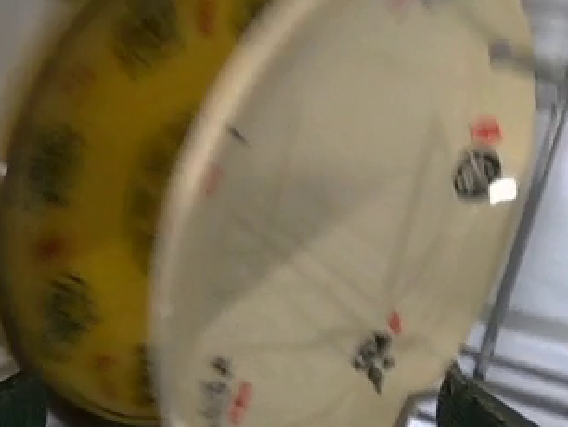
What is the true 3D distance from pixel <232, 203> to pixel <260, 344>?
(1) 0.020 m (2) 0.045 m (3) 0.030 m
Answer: 2
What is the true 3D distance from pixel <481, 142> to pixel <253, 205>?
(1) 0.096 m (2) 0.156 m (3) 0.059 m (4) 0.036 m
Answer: 1
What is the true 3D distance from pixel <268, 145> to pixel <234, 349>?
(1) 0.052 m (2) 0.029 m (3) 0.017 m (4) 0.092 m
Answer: 1
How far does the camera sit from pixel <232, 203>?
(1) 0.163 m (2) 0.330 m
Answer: 1
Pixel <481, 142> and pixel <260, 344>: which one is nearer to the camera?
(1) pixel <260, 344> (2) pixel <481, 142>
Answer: 1
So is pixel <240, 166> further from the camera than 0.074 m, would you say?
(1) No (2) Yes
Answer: 2
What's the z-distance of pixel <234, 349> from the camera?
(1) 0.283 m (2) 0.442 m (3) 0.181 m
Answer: 3
